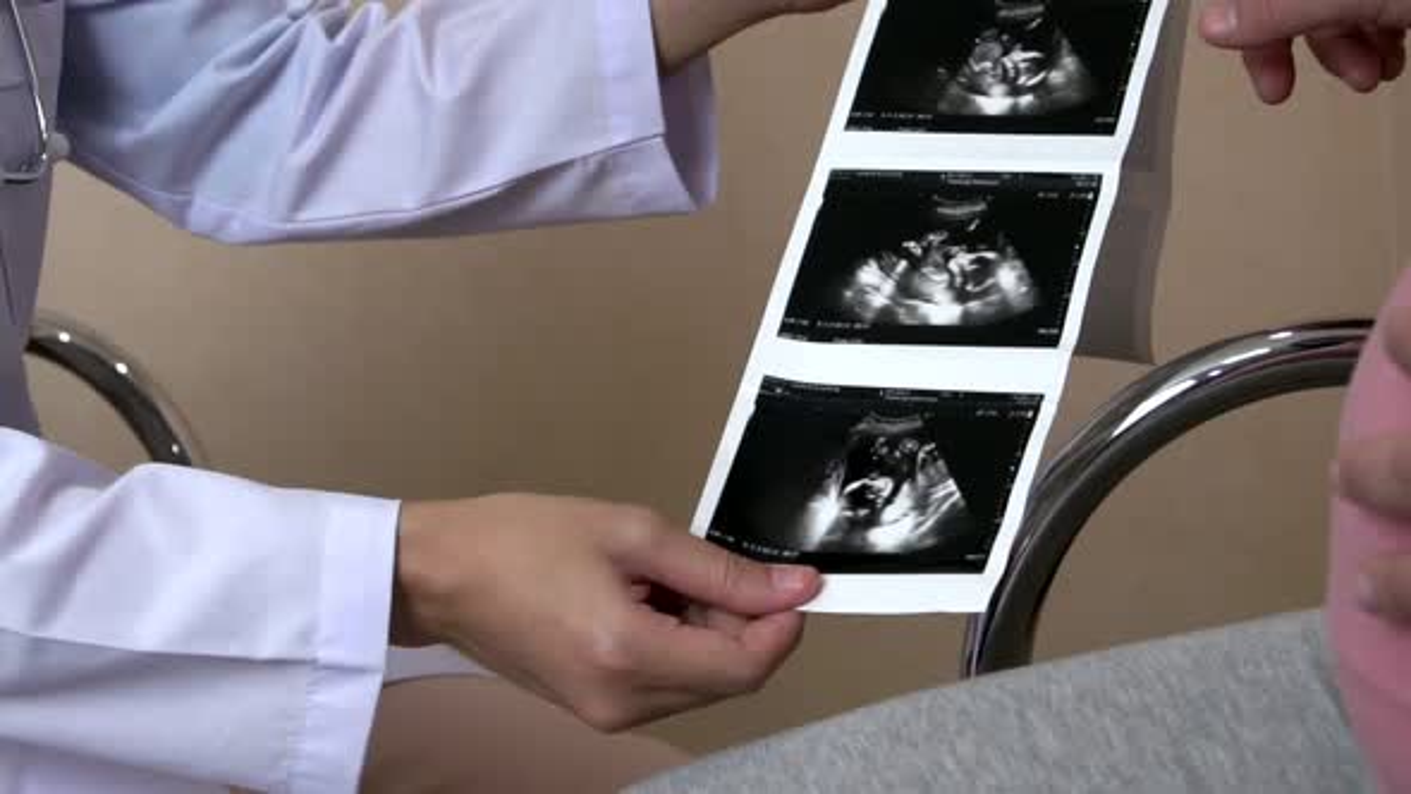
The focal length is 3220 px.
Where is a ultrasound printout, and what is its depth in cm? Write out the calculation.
Position in the image: (874, 477)
Edge pixels: (723, 493), (1019, 462)
Size in the image = sqrt((1019 - 723)**2 + (493 - 462)**2) = 298 px
True size ~ 10.2 cm
Depth = focal length * true size / size in the image = 3220 * 10.2 / 298 = 110.2 cm
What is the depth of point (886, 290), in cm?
115.5
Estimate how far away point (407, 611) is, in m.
1.142
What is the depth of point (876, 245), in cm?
116.8
